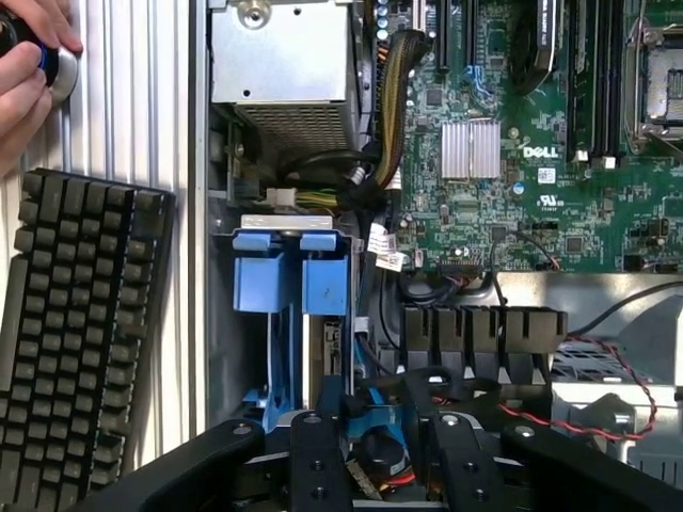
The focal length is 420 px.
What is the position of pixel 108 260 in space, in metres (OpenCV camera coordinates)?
(-0.190, 0.000, 0.341)

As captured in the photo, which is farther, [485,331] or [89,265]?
[89,265]

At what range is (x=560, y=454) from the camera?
8.9 cm

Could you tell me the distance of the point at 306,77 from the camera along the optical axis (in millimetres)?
191

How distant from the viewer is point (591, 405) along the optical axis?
0.226 m

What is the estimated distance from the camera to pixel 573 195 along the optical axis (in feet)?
1.070

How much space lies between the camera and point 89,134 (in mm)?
378

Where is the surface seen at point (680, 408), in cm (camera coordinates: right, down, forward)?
(20.3, 8.8, 24.8)

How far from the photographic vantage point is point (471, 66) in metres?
0.314

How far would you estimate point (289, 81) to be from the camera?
192 mm

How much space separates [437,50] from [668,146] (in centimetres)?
19.0

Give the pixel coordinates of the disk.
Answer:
(375, 419)

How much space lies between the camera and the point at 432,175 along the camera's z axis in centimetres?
33.4

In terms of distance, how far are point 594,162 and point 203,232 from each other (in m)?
0.282

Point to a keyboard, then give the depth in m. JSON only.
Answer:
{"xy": [76, 341], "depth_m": 0.348}

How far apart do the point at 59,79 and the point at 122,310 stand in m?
0.210

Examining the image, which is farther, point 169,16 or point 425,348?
point 169,16

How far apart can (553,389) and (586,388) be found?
0.020m

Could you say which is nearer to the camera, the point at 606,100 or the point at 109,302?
the point at 606,100
